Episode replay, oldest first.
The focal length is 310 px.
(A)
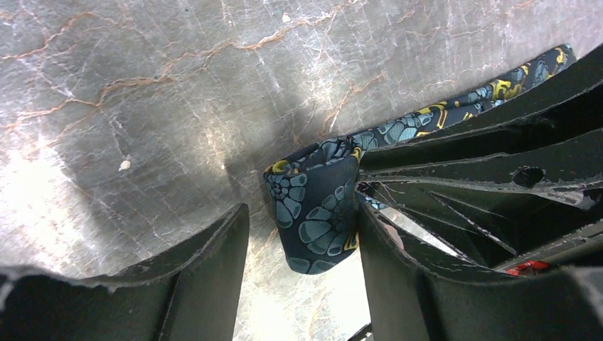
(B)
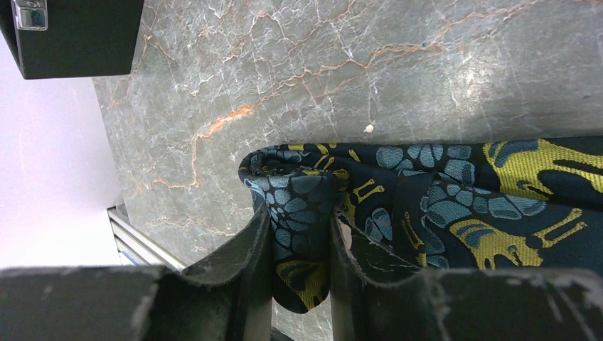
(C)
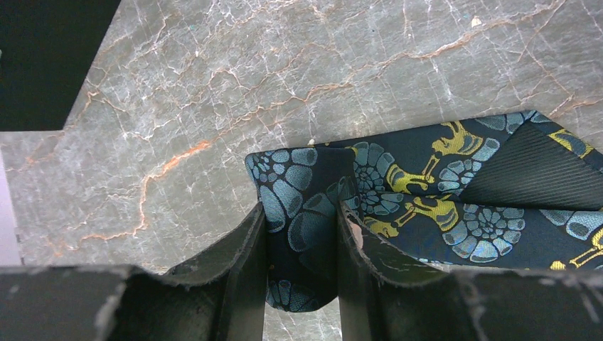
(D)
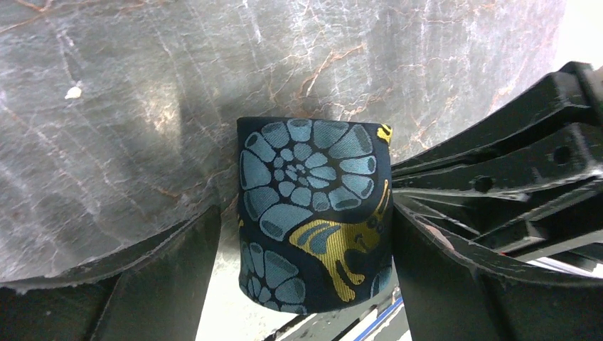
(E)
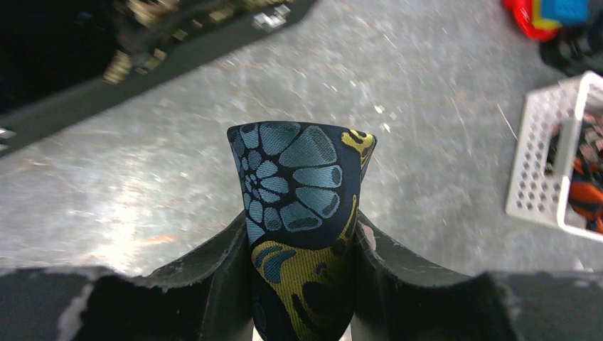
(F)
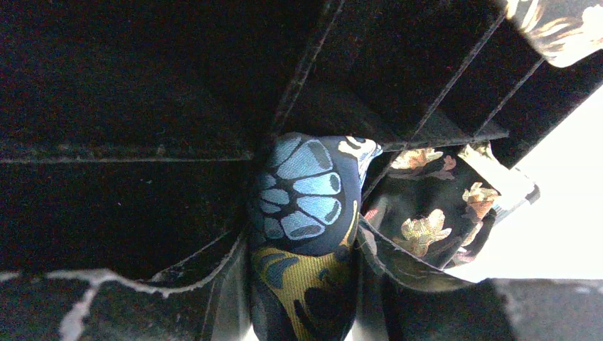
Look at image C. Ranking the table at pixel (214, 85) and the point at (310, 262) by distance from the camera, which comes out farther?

The table at pixel (214, 85)

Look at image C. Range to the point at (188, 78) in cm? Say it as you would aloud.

Twenty-two centimetres

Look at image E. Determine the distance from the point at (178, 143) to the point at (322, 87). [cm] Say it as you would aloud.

Seventeen centimetres

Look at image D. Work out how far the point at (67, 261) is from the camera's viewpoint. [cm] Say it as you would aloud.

Eleven centimetres

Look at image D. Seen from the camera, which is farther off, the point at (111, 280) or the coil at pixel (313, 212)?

The coil at pixel (313, 212)

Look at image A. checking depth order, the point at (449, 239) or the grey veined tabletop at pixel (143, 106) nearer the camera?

The grey veined tabletop at pixel (143, 106)

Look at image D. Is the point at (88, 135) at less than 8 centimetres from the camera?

Nope

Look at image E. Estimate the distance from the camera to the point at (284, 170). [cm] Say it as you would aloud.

Ten centimetres

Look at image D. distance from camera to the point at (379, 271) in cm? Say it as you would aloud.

Twelve centimetres

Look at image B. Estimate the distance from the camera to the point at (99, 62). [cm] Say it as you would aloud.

Twenty-five centimetres

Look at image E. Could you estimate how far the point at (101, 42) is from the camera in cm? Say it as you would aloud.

Twenty-seven centimetres

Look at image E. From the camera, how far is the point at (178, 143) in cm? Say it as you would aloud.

Thirty centimetres

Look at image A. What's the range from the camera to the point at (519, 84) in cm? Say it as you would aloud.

Twenty-nine centimetres

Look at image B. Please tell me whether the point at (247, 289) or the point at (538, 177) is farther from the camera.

The point at (538, 177)

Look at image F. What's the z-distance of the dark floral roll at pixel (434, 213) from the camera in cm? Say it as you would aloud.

Sixteen centimetres

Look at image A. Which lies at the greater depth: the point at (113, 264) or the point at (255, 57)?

The point at (255, 57)

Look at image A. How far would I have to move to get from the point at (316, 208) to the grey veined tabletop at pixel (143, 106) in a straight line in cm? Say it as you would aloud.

Nine centimetres

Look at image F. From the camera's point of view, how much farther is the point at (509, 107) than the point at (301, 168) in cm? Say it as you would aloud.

Fifteen centimetres

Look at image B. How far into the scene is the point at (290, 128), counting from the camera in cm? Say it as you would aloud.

Seventeen centimetres

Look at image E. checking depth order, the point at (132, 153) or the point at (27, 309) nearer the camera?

The point at (27, 309)

